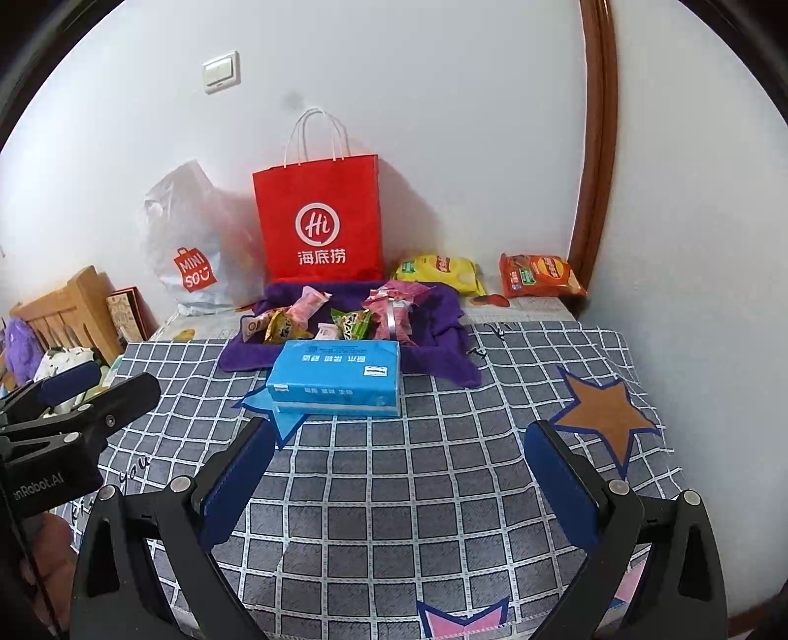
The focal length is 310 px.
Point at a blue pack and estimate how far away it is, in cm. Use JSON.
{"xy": [315, 376], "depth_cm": 33.7}
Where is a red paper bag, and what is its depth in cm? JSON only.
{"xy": [318, 209], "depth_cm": 50.0}
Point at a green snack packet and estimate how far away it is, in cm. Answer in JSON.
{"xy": [354, 323], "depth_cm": 44.3}
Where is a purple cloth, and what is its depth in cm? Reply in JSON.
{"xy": [439, 334], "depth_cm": 46.8}
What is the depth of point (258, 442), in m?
0.093
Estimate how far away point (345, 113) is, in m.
0.470
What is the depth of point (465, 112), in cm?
47.2
